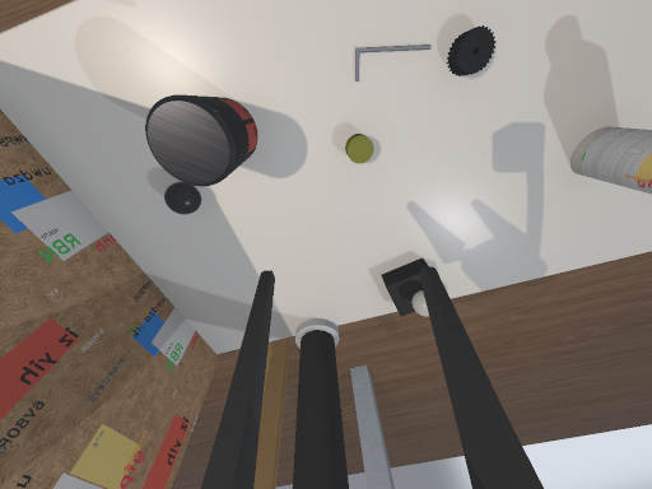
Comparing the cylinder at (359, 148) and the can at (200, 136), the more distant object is the cylinder.
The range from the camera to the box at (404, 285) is 39.8 cm.
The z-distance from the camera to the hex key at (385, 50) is 26.1 cm.
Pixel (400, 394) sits 230.7 cm from the camera.
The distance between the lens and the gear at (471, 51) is 25.0 cm.
